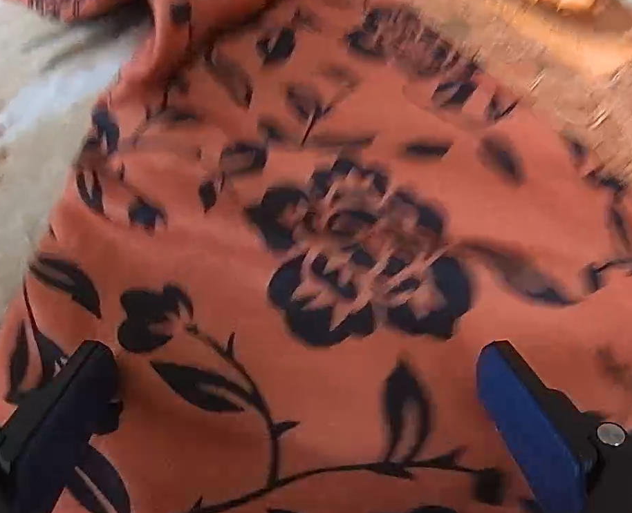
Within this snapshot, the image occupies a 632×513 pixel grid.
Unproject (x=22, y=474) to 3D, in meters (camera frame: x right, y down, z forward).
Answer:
(-0.055, 0.044, 0.059)

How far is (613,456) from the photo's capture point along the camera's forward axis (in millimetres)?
60

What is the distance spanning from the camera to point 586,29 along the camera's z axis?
0.174 meters

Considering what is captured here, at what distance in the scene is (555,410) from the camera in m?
0.076

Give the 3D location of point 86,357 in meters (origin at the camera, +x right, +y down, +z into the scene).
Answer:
(-0.057, 0.026, 0.093)

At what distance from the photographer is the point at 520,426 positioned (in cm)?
8.3

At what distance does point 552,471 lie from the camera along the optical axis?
0.068 meters

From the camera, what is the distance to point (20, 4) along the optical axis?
0.633 feet

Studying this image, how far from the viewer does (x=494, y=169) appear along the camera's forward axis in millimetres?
131

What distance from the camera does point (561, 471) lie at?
65 mm

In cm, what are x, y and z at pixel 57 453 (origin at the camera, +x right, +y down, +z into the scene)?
(-5.5, 4.5, 7.2)

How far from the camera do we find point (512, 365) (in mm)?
91
